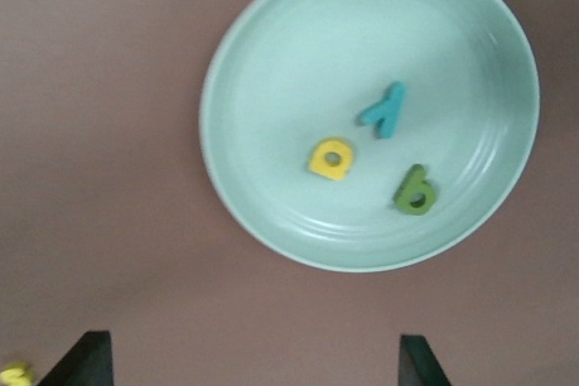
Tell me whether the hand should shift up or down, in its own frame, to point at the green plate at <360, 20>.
up
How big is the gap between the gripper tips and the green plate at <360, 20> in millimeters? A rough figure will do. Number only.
192
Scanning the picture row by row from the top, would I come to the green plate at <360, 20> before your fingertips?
yes
